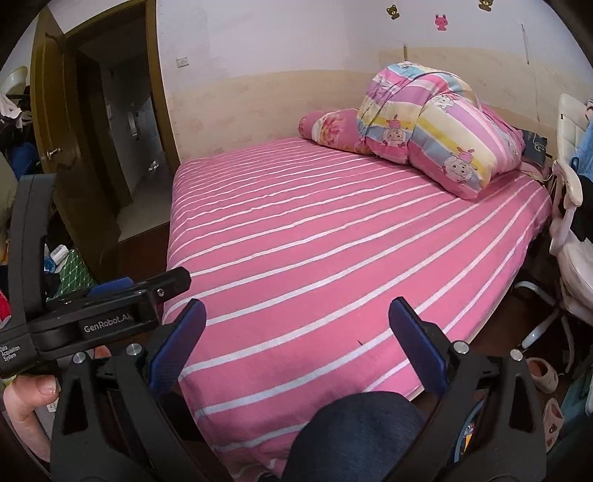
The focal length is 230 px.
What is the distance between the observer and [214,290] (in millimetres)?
378

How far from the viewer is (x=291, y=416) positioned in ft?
0.76

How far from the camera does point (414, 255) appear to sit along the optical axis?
0.41 meters

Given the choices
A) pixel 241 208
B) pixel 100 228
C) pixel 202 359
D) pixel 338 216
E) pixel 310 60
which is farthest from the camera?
pixel 310 60

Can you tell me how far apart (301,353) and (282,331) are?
43 millimetres

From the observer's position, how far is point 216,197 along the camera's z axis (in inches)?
28.76

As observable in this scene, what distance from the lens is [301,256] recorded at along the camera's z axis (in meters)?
0.44

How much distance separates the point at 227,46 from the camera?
1218 millimetres

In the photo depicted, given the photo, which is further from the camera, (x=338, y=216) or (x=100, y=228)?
(x=100, y=228)

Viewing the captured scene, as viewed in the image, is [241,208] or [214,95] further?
[214,95]

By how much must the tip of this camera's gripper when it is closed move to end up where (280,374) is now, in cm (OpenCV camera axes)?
(-2.5, 14.5, 13.7)

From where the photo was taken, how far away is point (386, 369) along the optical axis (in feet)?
0.90

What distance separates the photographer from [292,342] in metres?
0.30

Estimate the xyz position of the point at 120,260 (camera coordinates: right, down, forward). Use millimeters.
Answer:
(-1344, 174, 1351)

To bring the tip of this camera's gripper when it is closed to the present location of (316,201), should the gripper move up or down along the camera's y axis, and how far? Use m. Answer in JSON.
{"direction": "up", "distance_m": 0.138}

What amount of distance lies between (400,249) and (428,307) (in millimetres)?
137

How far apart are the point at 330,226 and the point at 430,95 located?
2.001 ft

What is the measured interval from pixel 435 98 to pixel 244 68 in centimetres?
145.2

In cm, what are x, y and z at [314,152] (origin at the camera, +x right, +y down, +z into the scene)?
(8.3, -42.5, 108.9)

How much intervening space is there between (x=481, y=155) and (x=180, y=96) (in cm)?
181.2

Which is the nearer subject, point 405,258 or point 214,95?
point 405,258

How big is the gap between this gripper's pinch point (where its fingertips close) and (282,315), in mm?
218

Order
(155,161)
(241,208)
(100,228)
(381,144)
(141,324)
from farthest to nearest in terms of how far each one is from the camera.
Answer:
(155,161) > (100,228) > (381,144) > (241,208) > (141,324)

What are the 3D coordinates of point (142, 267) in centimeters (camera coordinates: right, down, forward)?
(-103.7, 19.5, 126.8)

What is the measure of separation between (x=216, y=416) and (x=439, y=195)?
0.77 metres

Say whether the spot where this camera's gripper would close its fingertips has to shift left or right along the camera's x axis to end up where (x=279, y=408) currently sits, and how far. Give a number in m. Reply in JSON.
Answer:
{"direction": "left", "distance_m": 0.025}

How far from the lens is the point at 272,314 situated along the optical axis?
333mm
